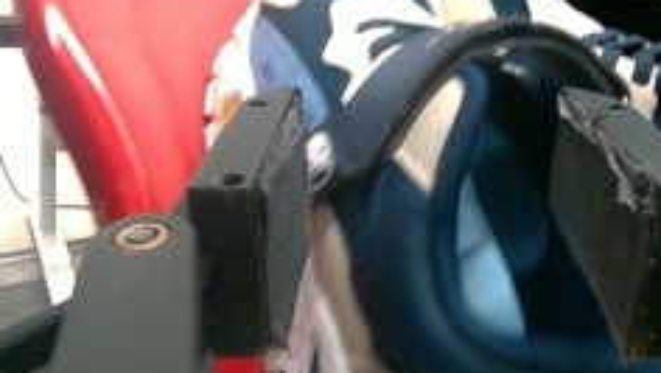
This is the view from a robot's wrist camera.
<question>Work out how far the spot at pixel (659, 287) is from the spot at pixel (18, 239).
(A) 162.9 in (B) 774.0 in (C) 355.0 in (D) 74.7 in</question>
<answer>(D)</answer>
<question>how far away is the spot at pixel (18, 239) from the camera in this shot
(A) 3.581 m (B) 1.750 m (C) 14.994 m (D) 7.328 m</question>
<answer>(B)</answer>
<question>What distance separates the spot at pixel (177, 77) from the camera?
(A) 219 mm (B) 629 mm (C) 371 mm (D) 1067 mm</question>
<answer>(A)</answer>
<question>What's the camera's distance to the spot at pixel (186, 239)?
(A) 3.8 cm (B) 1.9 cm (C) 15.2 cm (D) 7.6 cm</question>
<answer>(D)</answer>
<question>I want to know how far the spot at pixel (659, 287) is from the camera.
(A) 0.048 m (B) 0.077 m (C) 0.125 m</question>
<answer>(B)</answer>
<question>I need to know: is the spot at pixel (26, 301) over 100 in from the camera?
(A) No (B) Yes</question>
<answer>(A)</answer>
